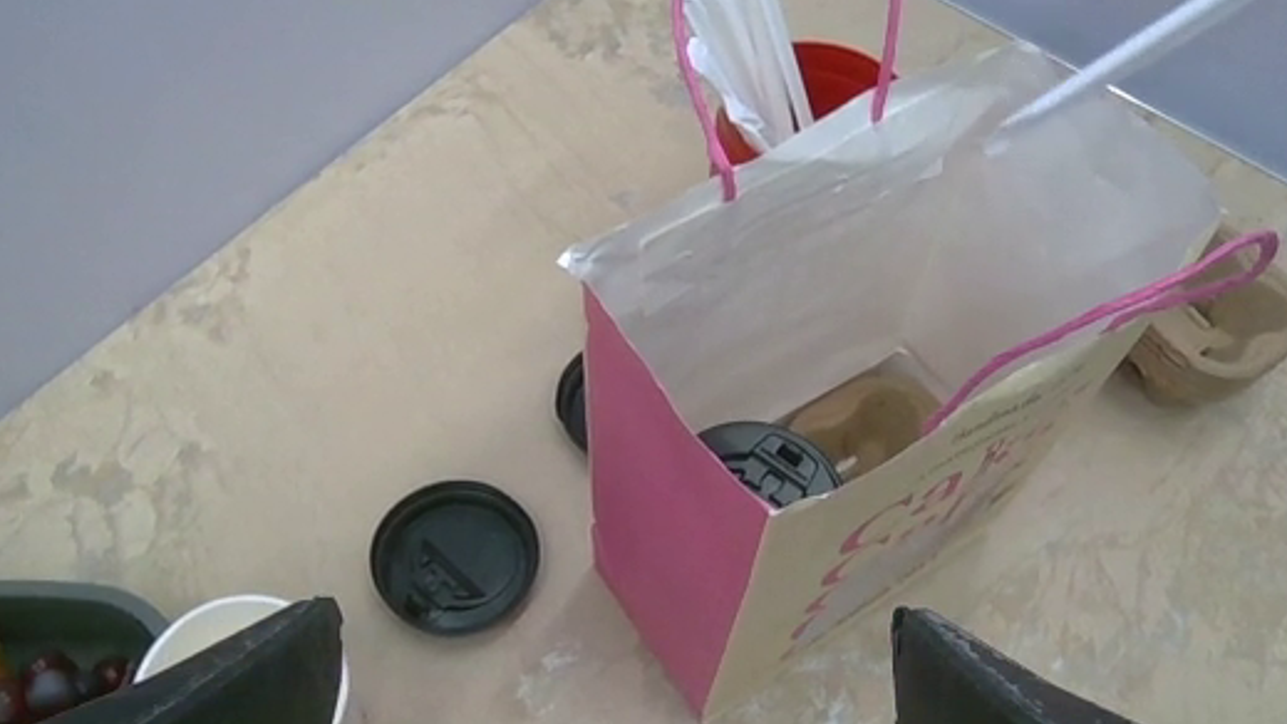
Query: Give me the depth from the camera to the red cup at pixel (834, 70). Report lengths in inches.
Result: Approximately 21.5 inches.
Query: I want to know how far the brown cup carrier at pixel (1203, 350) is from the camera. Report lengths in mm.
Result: About 597 millimetres from the camera.
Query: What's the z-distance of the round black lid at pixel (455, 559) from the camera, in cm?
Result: The depth is 54.5 centimetres.
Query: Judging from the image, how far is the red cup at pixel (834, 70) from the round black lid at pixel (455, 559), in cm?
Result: It comes to 35.0 centimetres.
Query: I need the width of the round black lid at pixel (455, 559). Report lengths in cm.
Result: Roughly 8.9 centimetres.
